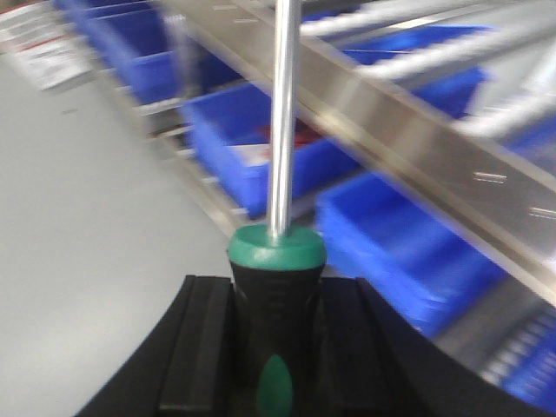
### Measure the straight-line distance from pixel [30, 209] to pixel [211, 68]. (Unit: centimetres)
85.8 cm

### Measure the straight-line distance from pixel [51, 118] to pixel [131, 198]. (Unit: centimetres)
67.7 cm

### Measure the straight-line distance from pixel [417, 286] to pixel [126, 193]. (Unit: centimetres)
117.5 cm

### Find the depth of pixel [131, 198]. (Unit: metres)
1.589 m

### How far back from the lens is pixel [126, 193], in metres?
1.610 m

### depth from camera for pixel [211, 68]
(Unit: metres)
1.252 m

